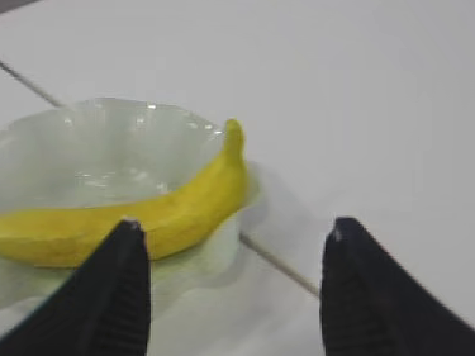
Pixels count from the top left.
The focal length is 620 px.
1. What depth does the camera see the banana located at [38, 237] at? Roughly is fine.
Around 42 centimetres
2. I need to center on the banana located at [38, 237]. Shift left or right?
Left
